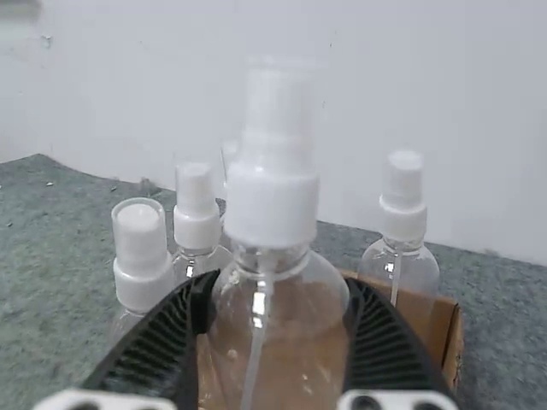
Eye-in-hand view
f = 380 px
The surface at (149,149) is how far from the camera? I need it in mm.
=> Depth: 484 mm.
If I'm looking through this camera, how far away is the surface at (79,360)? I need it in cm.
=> I'd estimate 26.4 cm.
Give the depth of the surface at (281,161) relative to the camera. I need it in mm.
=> It's roughly 91 mm from the lens.
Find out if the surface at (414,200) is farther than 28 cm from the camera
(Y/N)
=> N
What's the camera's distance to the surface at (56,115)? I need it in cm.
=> It's roughly 53.1 cm from the lens.
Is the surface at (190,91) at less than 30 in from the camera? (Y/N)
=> Y
